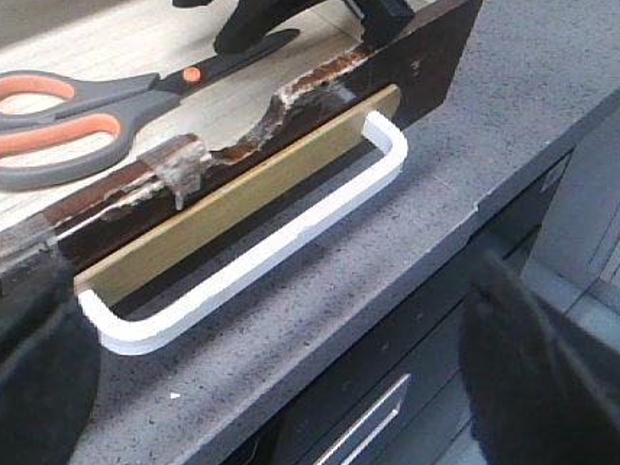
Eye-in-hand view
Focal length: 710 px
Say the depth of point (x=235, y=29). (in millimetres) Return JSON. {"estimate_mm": 348}
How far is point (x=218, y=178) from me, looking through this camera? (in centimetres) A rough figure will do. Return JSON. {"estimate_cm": 28}
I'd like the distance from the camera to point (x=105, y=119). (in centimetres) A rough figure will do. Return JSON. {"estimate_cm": 35}
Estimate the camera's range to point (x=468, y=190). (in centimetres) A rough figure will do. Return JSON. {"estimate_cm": 51}
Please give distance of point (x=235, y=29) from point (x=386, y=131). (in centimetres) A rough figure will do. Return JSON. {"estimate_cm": 9}
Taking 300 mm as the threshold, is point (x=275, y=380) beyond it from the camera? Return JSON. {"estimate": true}
